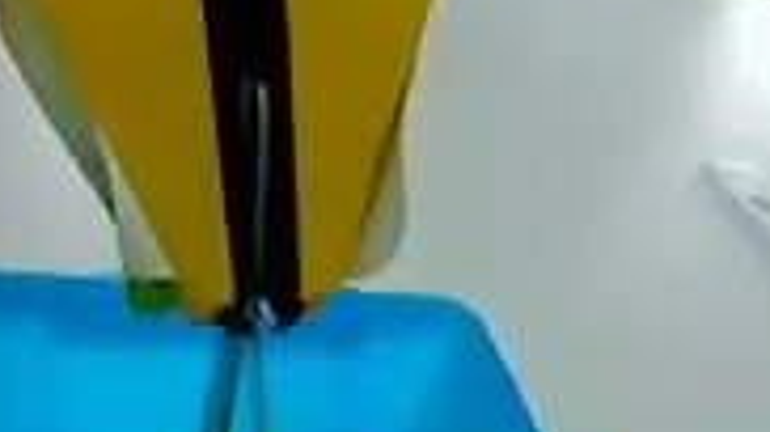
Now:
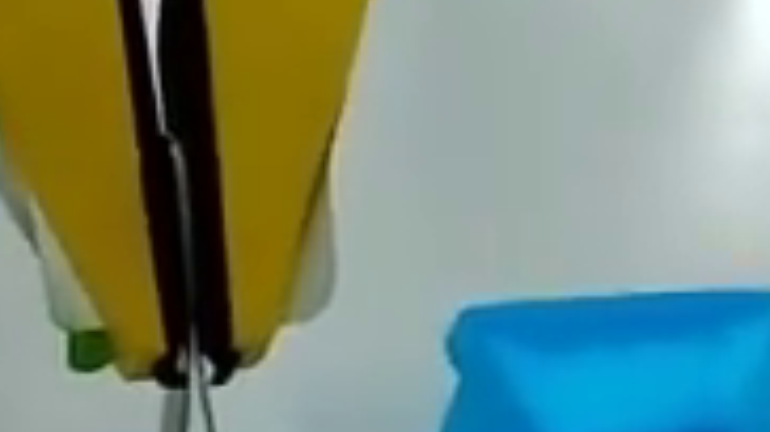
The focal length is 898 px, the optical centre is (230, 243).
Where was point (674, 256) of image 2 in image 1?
[434, 251]
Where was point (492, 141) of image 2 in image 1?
hidden
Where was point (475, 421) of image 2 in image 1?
out of view
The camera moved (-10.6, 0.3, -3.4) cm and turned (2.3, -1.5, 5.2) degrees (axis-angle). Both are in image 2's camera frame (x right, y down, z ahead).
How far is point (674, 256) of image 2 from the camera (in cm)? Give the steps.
Match in image 1: (434, 251)
Lens distortion: too large to triangulate
Estimated depth ~ 34.4 cm
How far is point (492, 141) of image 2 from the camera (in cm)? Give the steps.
Match in image 1: hidden, so can't triangulate
Estimated depth ~ 41.1 cm
